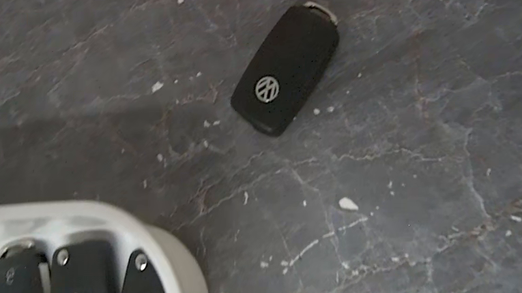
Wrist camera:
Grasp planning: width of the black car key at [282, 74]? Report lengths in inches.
I'd put it at 1.4 inches.
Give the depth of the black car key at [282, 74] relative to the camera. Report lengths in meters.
It's 0.233 meters away.
